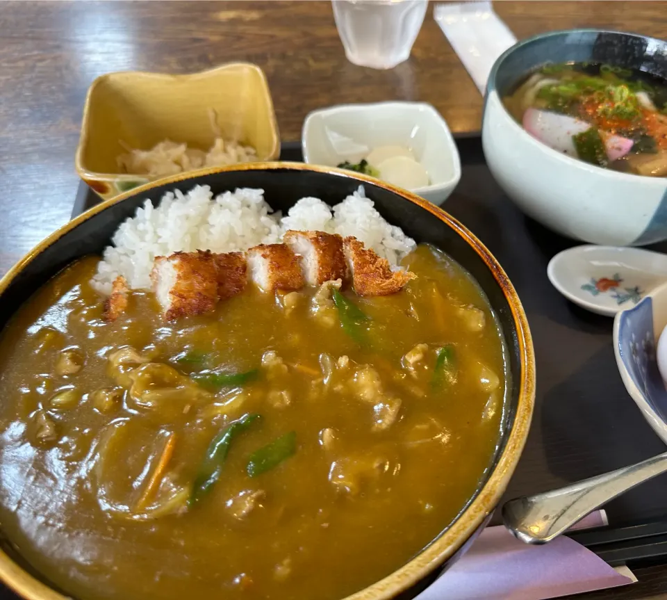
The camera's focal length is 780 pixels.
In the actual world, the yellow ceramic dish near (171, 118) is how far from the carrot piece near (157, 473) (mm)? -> 225 mm.
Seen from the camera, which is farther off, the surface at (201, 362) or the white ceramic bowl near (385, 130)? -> The white ceramic bowl near (385, 130).
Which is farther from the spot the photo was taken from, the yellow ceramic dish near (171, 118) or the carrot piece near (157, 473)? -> The yellow ceramic dish.
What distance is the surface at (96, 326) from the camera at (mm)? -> 316 mm.
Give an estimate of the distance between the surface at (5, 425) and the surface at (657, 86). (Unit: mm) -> 346 mm.
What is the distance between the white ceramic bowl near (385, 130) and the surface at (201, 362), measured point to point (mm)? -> 193 mm.
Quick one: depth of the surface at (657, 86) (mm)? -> 399 mm.
